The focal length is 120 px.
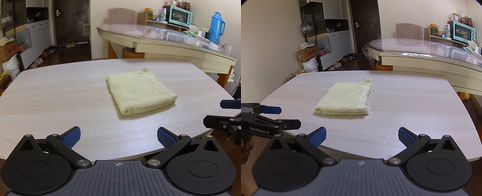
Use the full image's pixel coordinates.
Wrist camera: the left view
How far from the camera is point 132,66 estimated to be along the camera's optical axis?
1.378 ft

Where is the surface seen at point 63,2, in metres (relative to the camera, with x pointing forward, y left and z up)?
(2.237, 1.545, 2.610)

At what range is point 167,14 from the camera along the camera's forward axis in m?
1.421

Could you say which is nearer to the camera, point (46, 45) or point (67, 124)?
point (67, 124)

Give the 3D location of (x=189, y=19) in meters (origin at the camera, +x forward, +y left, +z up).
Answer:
(1.419, -1.132, 1.283)

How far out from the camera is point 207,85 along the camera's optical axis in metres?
0.352

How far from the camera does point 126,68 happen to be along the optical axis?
409mm

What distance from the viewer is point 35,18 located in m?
2.006

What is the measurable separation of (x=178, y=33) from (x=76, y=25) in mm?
2887

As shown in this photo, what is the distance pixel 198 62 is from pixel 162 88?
490mm

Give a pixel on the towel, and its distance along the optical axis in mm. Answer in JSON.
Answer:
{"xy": [141, 92], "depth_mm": 269}

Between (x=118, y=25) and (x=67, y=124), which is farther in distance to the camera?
(x=118, y=25)

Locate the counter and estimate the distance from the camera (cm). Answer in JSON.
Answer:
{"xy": [53, 92], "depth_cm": 28.8}

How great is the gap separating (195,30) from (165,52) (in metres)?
0.932

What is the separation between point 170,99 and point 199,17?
6.332 ft

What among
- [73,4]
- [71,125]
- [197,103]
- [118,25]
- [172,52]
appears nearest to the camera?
[71,125]

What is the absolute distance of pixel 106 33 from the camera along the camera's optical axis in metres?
0.558

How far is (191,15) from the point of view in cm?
136.6

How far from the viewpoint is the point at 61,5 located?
228.6 cm
